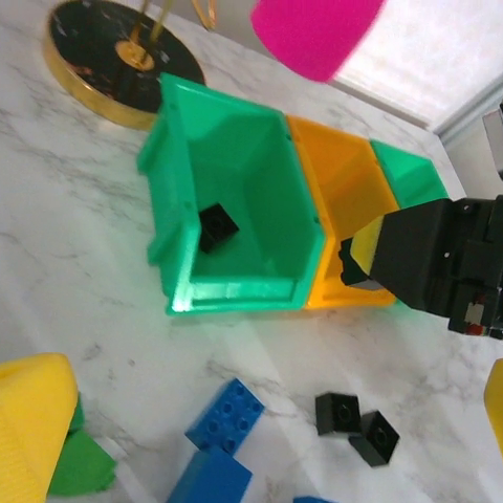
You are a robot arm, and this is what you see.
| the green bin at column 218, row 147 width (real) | 13 cm. |
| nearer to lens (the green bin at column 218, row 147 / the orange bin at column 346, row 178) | The green bin. |
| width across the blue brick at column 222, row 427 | 3 cm. |
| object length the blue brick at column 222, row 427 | 5 cm. |
